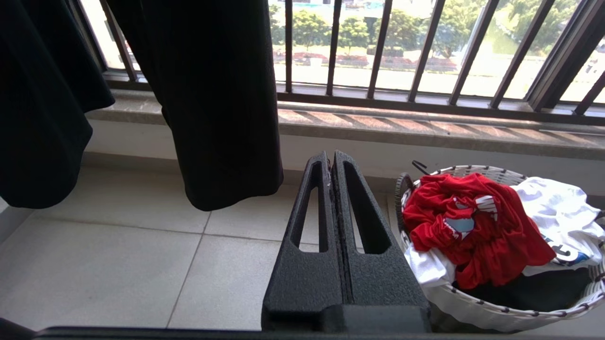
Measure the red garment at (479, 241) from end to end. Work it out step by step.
True size ≈ 21.8 cm
Opposite edges: (437, 175), (505, 283)
Apparent size = √((505 − 437)² + (283 − 175)²) = 128 px
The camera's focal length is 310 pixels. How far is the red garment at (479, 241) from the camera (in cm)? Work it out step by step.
Distance from the camera = focal length × true size ÷ apparent size = 310 × 21.8 ÷ 128 = 52.8 cm
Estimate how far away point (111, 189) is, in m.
1.089
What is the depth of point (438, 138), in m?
0.919
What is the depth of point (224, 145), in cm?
35.1
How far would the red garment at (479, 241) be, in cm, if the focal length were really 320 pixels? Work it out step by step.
Distance from the camera = focal length × true size ÷ apparent size = 320 × 21.8 ÷ 128 = 54.5 cm
